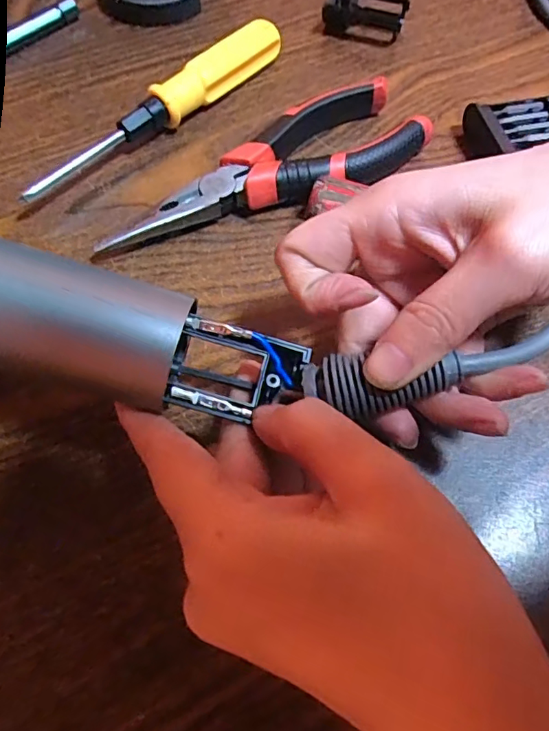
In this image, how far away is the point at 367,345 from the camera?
0.180m

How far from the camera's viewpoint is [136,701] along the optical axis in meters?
0.156

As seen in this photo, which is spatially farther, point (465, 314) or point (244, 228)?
point (244, 228)

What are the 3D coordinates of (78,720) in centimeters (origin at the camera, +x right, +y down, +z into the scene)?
(-5.6, 10.2, 15.4)

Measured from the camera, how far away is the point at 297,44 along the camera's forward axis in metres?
0.289

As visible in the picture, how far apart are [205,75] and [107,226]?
94 mm

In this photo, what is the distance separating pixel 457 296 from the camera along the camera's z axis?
14.6 cm

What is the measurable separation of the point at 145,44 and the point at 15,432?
0.224 metres

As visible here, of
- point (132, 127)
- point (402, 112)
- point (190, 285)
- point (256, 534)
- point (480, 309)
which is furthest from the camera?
point (402, 112)

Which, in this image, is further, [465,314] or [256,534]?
[465,314]

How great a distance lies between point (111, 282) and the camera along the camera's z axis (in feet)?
0.532

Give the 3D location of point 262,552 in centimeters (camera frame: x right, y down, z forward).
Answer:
(-0.3, 4.2, 11.8)

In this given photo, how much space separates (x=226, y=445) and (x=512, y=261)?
0.097 metres

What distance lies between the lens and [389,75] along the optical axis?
278 mm

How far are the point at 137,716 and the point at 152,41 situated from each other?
0.312 m

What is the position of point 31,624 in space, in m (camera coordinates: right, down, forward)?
(-0.075, 0.080, 0.164)

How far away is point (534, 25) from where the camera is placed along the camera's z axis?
29.6 centimetres

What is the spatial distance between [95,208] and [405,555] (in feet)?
0.654

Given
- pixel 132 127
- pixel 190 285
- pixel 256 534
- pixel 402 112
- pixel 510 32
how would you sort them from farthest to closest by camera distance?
1. pixel 510 32
2. pixel 402 112
3. pixel 132 127
4. pixel 190 285
5. pixel 256 534

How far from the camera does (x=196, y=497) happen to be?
0.417 feet

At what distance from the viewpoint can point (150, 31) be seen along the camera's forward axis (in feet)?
0.951

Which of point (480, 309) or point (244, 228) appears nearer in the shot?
point (480, 309)

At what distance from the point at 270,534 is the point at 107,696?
0.084 m
